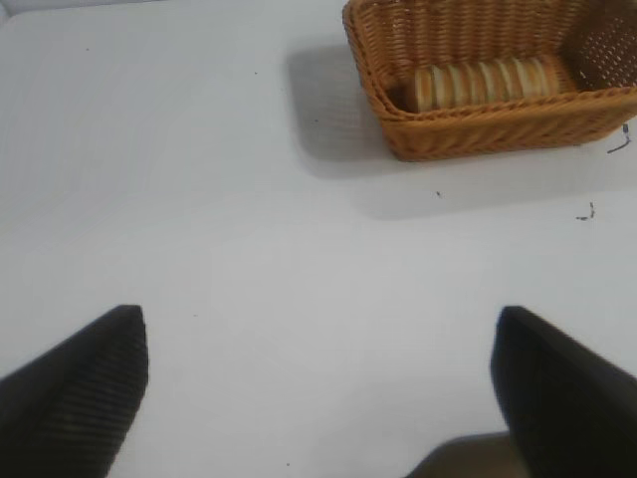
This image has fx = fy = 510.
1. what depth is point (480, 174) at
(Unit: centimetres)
Around 43.9 centimetres.
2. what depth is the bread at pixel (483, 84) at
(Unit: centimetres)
Around 44.4 centimetres.
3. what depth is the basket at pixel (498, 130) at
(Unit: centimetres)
Around 40.4 centimetres.
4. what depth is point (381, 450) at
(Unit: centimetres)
Around 31.2 centimetres.
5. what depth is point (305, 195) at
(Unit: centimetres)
Around 43.0 centimetres.
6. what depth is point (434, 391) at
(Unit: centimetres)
Around 33.2 centimetres.
